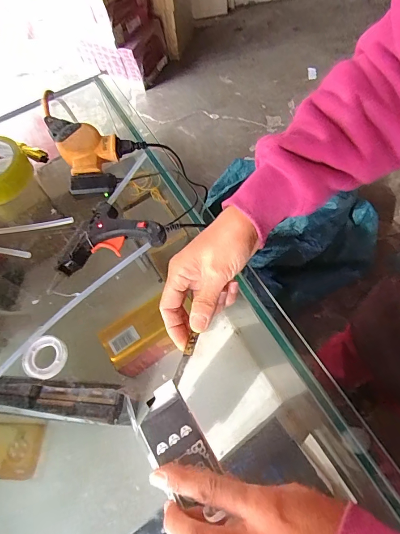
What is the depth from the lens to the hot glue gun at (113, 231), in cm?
41.0
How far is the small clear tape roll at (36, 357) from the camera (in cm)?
36.2
